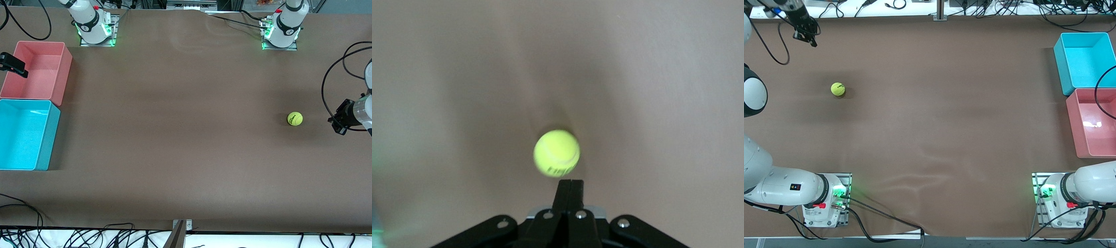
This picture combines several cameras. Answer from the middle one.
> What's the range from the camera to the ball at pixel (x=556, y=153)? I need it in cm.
34.3cm
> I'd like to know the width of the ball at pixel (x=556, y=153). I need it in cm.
6.8cm
